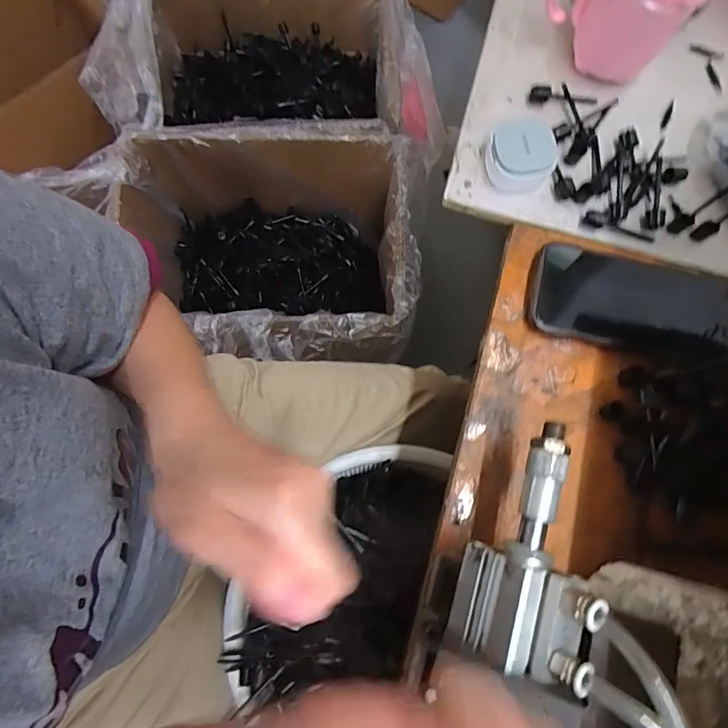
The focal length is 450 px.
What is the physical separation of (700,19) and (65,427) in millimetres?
633

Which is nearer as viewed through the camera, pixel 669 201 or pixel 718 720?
pixel 718 720

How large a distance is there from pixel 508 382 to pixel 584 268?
0.645 feet

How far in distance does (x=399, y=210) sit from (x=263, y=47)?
488 millimetres

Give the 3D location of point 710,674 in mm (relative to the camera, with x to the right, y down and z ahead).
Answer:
(205, 183, 267)

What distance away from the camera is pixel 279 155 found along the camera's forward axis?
2.391 ft

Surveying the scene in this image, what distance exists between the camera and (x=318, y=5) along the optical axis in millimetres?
816

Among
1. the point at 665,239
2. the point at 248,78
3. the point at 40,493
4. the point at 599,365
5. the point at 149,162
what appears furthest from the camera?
the point at 248,78

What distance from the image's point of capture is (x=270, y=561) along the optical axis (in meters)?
0.176

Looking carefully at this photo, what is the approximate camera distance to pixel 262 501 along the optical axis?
181mm

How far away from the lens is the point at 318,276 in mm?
881

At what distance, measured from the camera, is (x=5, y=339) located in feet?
0.662

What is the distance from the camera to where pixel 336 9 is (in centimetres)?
82.4

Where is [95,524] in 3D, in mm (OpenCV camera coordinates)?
(-153, 91, 257)

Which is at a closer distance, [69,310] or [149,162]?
[69,310]

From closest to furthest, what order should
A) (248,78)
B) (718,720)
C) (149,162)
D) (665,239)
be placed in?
(718,720) < (665,239) < (149,162) < (248,78)

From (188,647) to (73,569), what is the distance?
247 millimetres

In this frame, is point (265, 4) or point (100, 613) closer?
point (100, 613)

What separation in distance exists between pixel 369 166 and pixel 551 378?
530mm

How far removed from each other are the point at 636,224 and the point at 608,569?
28.1 cm

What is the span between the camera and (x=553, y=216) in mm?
393

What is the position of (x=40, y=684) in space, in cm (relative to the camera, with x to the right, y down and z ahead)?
(-16.4, 16.3, 22.9)

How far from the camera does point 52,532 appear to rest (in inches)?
9.63
